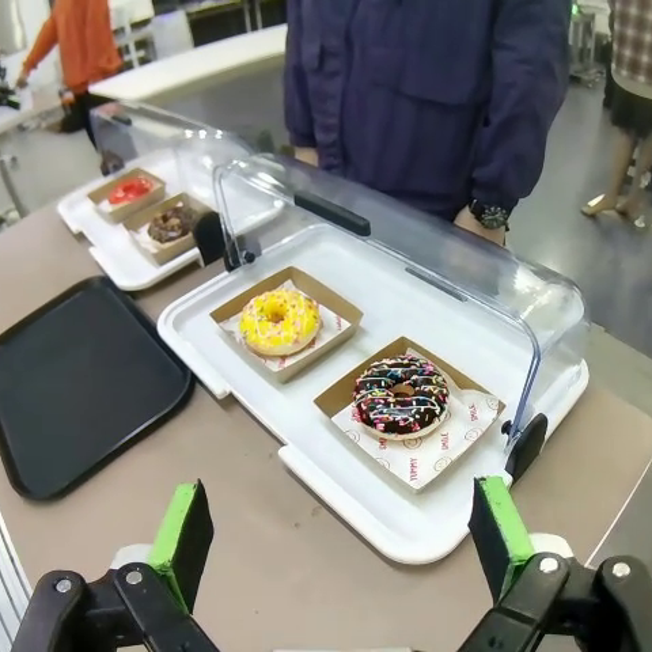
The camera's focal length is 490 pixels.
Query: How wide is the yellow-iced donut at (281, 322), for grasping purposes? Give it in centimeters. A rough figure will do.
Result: That'd be about 10 centimeters.
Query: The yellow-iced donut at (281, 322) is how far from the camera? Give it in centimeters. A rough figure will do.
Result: Its depth is about 56 centimeters.
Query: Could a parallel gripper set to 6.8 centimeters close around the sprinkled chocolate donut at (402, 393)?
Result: no
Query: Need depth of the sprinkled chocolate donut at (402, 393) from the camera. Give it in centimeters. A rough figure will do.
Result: I'd estimate 49 centimeters.
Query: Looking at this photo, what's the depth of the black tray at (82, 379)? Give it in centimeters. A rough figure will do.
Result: Depth: 55 centimeters.
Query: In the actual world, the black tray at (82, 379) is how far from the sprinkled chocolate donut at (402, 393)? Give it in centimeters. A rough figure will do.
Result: 41 centimeters or so.
